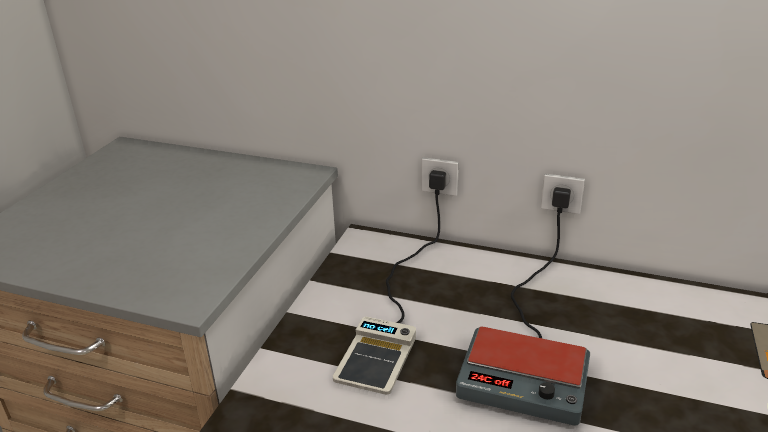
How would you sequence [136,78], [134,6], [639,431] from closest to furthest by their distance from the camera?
1. [639,431]
2. [134,6]
3. [136,78]

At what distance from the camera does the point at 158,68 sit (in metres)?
1.690

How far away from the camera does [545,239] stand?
1570 mm

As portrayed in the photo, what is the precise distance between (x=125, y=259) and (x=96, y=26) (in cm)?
66.5

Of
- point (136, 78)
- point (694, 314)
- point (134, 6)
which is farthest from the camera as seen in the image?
point (136, 78)

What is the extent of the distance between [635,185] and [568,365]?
435 mm

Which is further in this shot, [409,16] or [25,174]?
[25,174]

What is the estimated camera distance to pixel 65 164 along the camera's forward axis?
1.853 m

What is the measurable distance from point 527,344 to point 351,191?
61.0cm

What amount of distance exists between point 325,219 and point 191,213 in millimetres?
320

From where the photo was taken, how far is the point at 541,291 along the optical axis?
4.819 feet

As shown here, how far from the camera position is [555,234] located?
5.102 ft

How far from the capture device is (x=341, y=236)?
1762 millimetres

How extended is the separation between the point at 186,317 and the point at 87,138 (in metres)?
0.911

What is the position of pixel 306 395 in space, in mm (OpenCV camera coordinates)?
(-136, 315, 1233)

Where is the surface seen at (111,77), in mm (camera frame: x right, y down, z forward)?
(-680, -345, 1752)

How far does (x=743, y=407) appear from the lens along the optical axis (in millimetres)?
1185

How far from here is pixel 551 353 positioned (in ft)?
4.075

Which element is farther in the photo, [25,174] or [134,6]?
[25,174]

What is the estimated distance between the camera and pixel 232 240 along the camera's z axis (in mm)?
1399

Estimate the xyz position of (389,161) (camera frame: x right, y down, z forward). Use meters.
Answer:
(0.013, -0.124, 1.604)

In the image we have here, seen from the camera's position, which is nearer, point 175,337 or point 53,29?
point 175,337

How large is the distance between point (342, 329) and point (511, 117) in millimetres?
553
